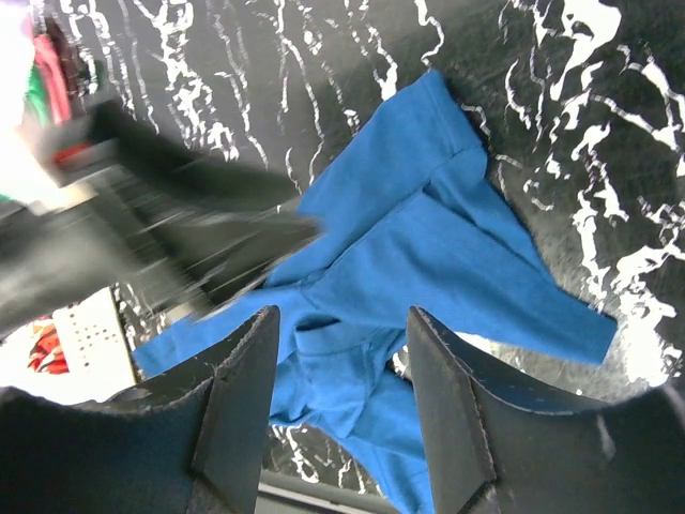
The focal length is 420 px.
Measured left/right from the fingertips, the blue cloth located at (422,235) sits 5 centimeters to the right.
